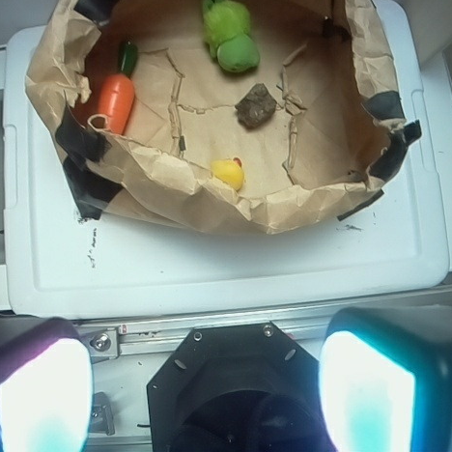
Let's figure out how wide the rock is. Around 3.6cm.
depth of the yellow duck Around 27.4cm.
